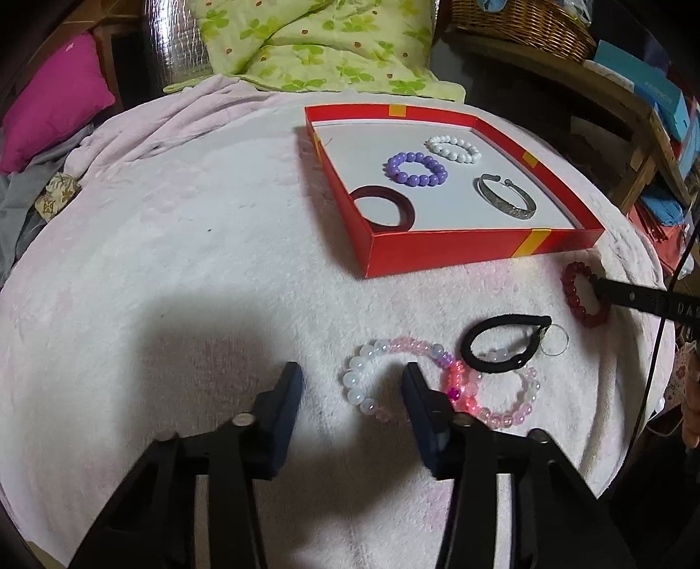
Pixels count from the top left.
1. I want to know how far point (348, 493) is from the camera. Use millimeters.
94
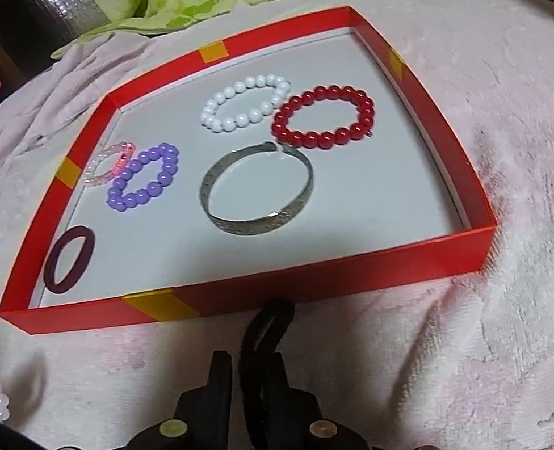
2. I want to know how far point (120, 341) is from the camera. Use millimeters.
161
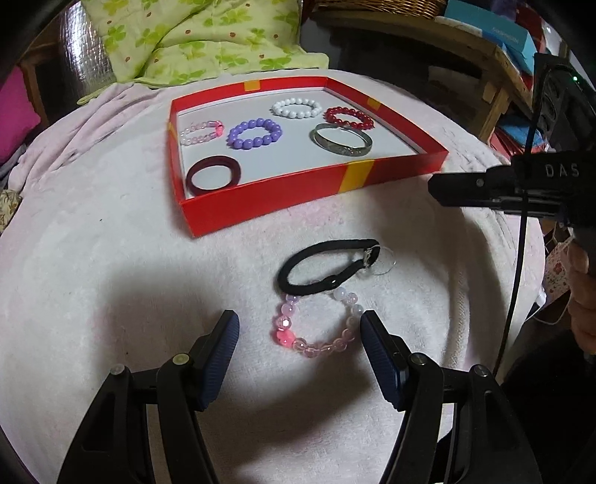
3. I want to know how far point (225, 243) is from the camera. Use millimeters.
147
